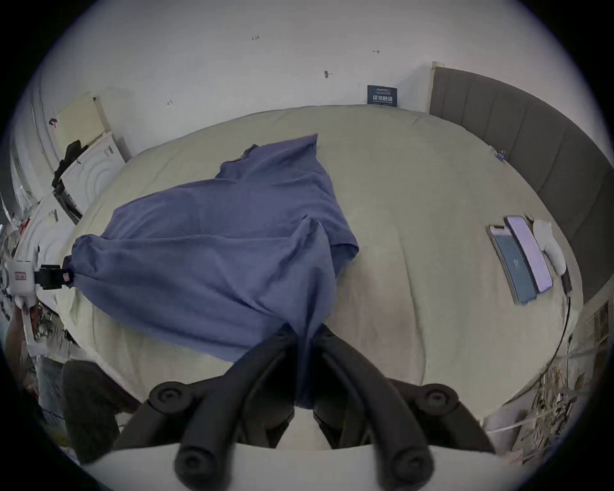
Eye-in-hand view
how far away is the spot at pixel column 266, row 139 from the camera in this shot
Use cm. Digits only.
44.6
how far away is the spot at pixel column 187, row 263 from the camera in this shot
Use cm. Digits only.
18.4
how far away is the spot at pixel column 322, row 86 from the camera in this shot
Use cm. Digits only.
72.4
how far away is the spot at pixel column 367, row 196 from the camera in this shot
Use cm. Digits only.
25.8
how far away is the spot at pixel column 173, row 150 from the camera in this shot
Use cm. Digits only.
60.0
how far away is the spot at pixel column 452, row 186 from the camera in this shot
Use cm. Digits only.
25.7
